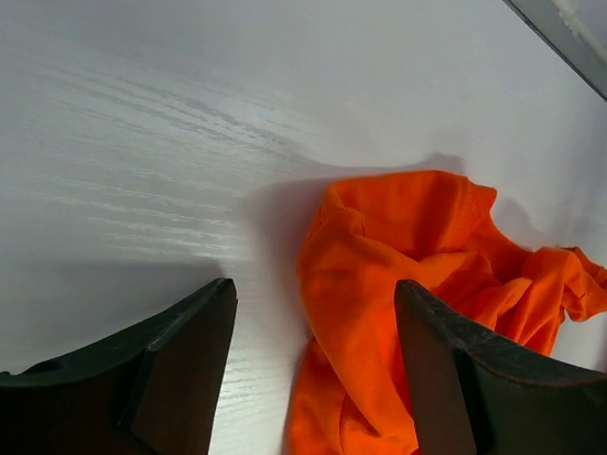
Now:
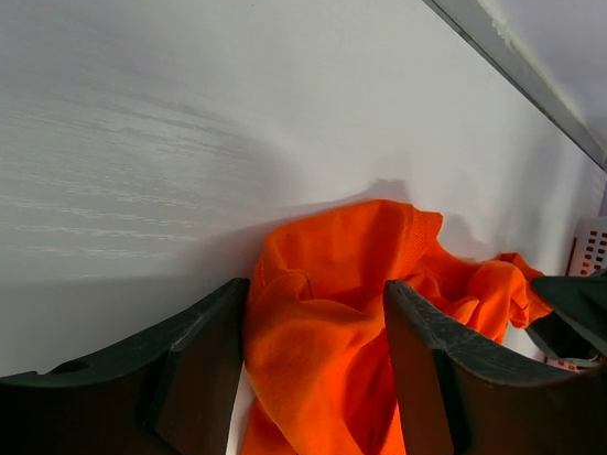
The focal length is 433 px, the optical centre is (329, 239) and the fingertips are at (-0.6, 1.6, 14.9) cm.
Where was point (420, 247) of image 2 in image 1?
[473, 218]
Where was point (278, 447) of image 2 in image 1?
[328, 386]
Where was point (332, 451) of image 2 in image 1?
[376, 391]
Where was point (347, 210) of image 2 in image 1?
[404, 177]
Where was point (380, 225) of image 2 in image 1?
[434, 194]
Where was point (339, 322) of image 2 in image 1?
[391, 268]
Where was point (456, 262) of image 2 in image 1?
[510, 246]
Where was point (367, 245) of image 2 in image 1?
[421, 211]
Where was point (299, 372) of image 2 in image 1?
[349, 307]
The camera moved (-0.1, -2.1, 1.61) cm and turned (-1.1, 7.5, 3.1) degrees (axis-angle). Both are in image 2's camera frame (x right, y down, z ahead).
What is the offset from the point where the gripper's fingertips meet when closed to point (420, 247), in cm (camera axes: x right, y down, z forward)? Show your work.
Same point in image 1: (473, 218)
Lens distortion: small
Without the rotation = (473, 218) rotated by (1.1, -7.5, -3.1) degrees = (411, 204)
Shift in y = 204 - 247 = -43 px
Pixels from centre = 204 - 239 = -35 px
Depth = (focal length * move down - pixels from centre * move ahead) / shift = (433 * (-2.1) - (-35) * 1.61) / (-43) = (-909.3 - (-56.35)) / (-43) = -852.95 / (-43) = 19.8 cm
Right of the camera = (x - centre x) * depth / focal length = (420 - 329) * 19.8 / 433 = 4.2 cm
Down from the camera = (y - centre y) * depth / focal length = (247 - 239) * 19.8 / 433 = 0.4 cm
From the fingertips = (right, down, depth) - fingertips = (4.2, 0.4, 19.8) - (-0.6, 1.6, 14.9) = (4.8, -1.2, 4.9) cm
Would the fingertips close on that exact spot? no
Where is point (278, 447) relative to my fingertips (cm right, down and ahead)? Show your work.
Same point in image 1: (328, 386)
Lens distortion: small
Without the rotation = (328, 386) rotated by (1.1, -7.5, -3.1) degrees = (279, 379)
Shift in y = 379 - 447 = -68 px
Pixels from centre = 379 - 239 = 140 px
Depth = (focal length * move down - pixels from centre * move ahead) / shift = (433 * (-2.1) - 140 * 1.61) / (-68) = (-909.3 - 225.4) / (-68) = -1134.7 / (-68) = 16.7 cm
Right of the camera = (x - centre x) * depth / focal length = (278 - 329) * 16.7 / 433 = -2.0 cm
Down from the camera = (y - centre y) * depth / focal length = (447 - 239) * 16.7 / 433 = 8.0 cm
From the fingertips = (right, down, depth) - fingertips = (-2.0, 8.0, 16.7) - (-0.6, 1.6, 14.9) = (-1.4, 6.4, 1.8) cm
Would the fingertips close on that exact spot? no
